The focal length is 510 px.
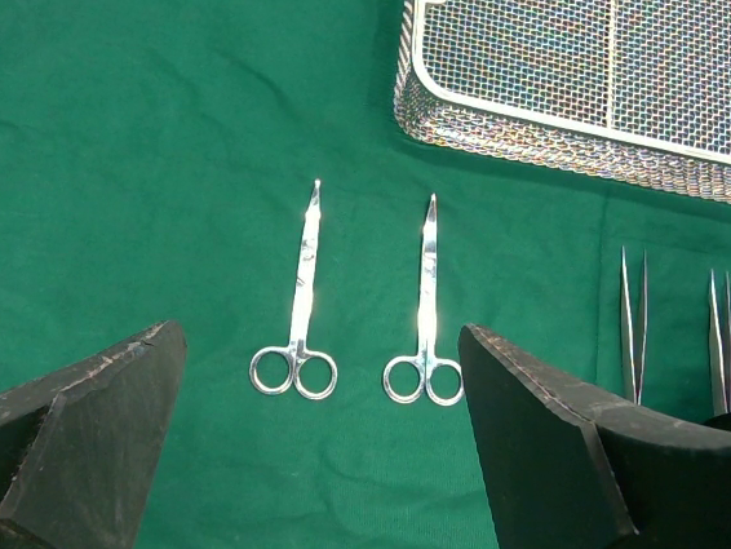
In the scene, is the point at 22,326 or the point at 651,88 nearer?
the point at 22,326

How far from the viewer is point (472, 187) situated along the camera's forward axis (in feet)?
1.157

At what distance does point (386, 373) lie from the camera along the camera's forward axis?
12.51 inches

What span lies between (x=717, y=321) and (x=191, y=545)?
0.381 metres

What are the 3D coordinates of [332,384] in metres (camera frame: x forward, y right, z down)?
(0.310, -0.020, 0.067)

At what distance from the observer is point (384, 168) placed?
0.343m

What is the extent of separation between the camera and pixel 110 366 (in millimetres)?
105

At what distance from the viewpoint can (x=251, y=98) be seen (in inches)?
13.17

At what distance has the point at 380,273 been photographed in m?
0.330

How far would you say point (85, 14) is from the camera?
0.324 meters

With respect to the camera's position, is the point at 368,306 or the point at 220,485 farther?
the point at 368,306

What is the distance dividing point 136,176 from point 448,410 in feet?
0.807

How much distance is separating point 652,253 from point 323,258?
23.7 cm

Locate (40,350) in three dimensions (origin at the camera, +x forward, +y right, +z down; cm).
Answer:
(28.3, -18.9, 4.5)

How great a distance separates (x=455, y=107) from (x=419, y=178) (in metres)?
0.067

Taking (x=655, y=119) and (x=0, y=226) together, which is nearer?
(x=0, y=226)

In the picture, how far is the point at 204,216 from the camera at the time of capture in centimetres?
31.5

